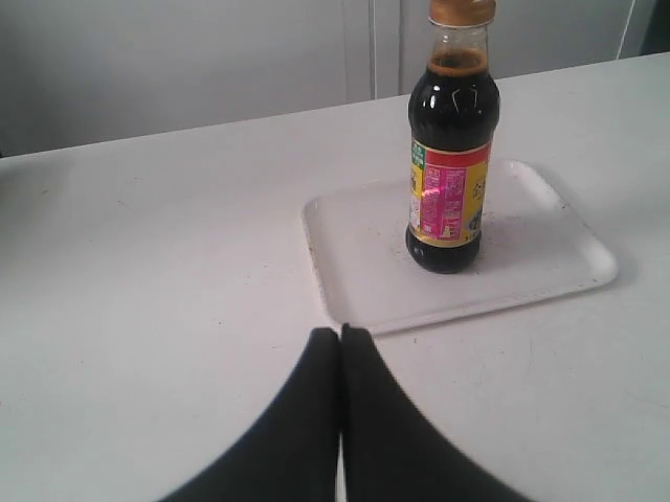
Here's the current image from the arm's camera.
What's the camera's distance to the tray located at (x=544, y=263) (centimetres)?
46 cm.
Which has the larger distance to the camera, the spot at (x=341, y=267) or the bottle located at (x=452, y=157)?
The spot at (x=341, y=267).
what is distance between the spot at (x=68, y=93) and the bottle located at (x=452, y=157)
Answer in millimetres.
861 mm.
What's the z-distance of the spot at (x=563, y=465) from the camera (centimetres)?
33 cm.
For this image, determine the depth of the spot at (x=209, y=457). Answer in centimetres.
35 cm.
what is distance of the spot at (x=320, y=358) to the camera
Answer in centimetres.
10 cm.
